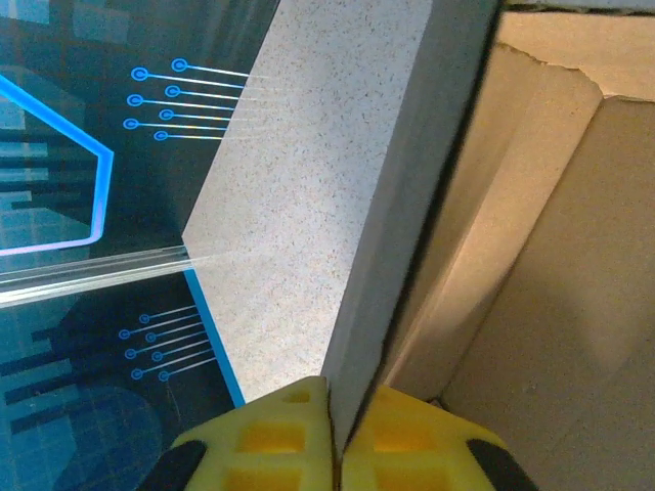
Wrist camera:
distance camera to pixel 44,76: 38.7 centimeters.
measured depth of pixel 306,115: 41.9 centimeters.
line length pixel 281,420 to pixel 94,373: 69.7 centimeters.
